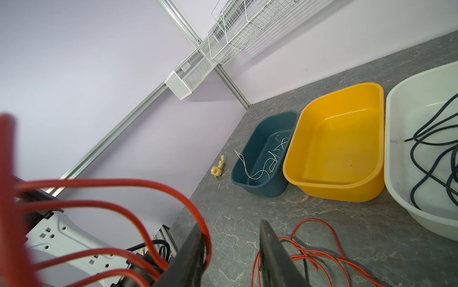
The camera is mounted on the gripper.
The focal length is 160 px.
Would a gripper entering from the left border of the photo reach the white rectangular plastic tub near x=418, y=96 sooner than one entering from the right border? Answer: No
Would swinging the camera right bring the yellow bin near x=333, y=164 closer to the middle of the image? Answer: Yes
